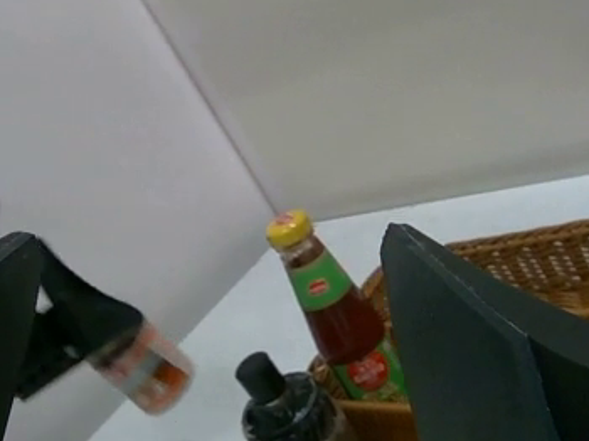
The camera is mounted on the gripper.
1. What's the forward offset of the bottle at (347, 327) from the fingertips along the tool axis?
125mm
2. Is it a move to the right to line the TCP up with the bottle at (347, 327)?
Yes
